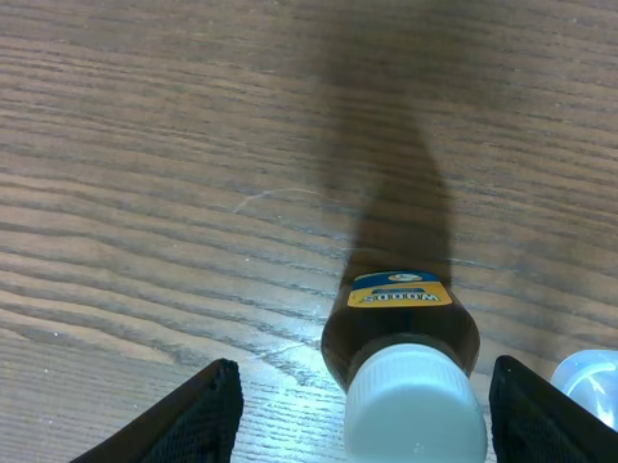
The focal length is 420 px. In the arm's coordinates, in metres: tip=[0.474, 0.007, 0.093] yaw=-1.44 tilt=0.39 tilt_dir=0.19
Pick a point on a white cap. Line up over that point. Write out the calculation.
White cap: at (416, 422)
Where the gripper would land: (358, 291)
Gap right in the picture ~ 0.013 m
Gap up in the picture ~ -0.001 m
Picture right, in the arm's axes = (cos(yaw), sin(yaw)) = (cos(-1.44), sin(-1.44)) = (0.130, -0.991)
Picture up, in the arm's axes = (-sin(yaw), cos(yaw)) = (0.991, 0.130)
Move = gap right * picture right + gap up * picture up = 0.013 * (0.130, -0.991) + (-0.001) * (0.991, 0.130) = (0.001, -0.013) m
Target = tip + move = (0.474, 0.007) + (0.001, -0.013) = (0.475, -0.006) m
Distance to move = sqrt(0.001**2 + (-0.013)**2) = 0.013 m
Lined up already (within 0.02 m)? 0.013 < 0.02, so yes
